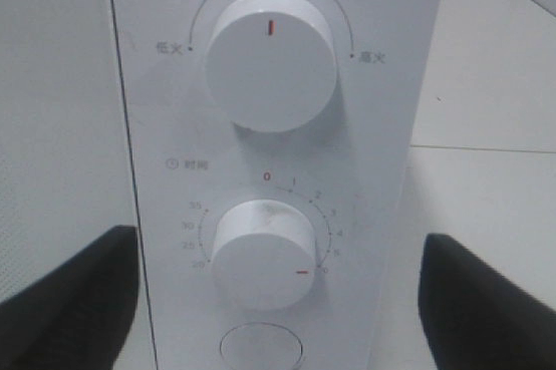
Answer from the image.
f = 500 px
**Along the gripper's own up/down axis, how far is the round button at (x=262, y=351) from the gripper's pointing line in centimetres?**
9.1 cm down

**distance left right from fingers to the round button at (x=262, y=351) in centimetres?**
0.9 cm left

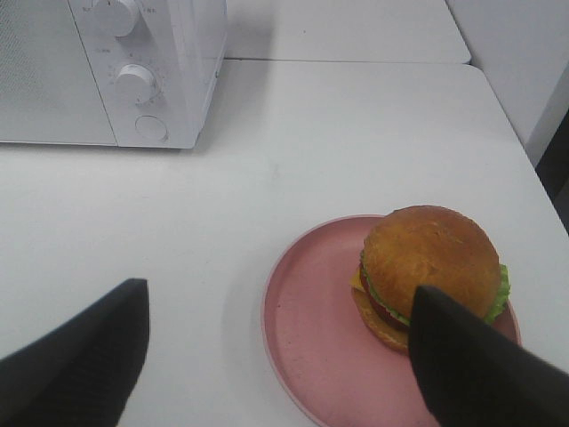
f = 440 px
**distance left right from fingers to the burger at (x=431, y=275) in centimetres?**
10.4 cm right

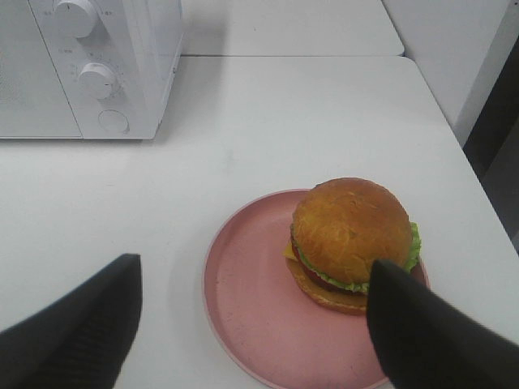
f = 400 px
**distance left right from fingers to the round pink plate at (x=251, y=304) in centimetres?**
0.3 cm left

